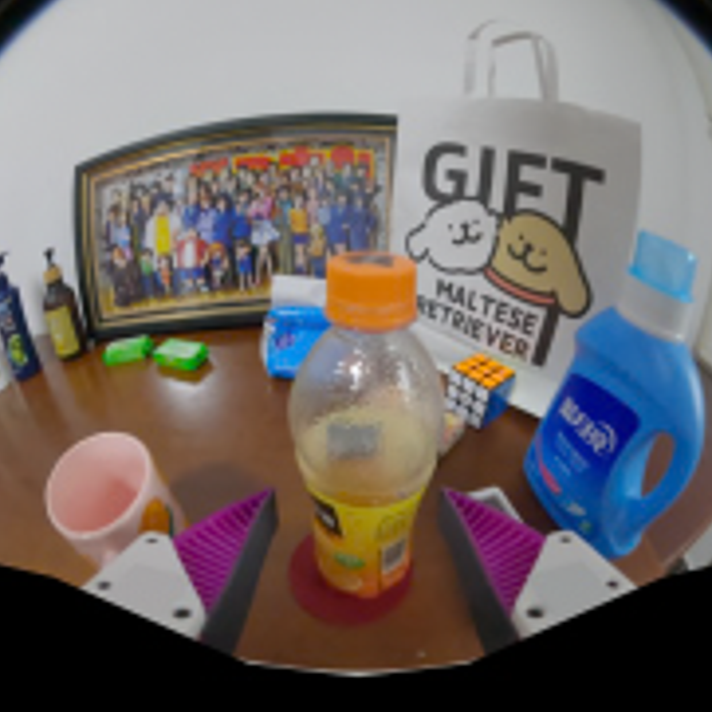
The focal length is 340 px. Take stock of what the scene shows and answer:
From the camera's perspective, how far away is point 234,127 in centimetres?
43.0

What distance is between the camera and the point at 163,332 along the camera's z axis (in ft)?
1.76

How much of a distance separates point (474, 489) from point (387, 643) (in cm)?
16.5

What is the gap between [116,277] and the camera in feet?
1.62

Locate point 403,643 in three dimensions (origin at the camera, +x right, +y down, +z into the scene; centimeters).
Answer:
(3.1, 18.9, 16.4)

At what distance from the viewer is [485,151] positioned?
303 millimetres

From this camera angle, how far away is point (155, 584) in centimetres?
6.4

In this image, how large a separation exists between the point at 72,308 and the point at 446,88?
0.79m

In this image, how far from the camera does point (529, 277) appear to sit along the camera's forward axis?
32.2 cm

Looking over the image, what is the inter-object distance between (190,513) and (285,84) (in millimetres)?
640

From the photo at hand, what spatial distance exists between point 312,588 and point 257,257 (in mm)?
478

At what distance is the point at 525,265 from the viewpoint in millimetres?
322

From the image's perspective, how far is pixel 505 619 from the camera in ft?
0.19

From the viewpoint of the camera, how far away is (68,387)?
1.320 ft

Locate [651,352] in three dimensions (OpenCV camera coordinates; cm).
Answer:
(18.2, -0.4, 15.1)

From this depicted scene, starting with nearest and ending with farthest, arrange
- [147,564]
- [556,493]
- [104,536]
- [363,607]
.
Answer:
[147,564]
[104,536]
[363,607]
[556,493]

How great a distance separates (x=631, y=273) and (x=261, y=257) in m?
0.51

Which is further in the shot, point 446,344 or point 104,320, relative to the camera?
point 104,320

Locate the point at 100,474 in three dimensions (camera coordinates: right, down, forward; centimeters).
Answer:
(-20.0, 9.0, 19.9)

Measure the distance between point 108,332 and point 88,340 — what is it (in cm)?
5.8

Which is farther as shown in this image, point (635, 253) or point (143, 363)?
point (143, 363)

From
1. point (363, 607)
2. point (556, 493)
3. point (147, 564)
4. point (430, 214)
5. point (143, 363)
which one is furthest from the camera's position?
point (143, 363)

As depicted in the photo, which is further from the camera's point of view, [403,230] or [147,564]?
[403,230]
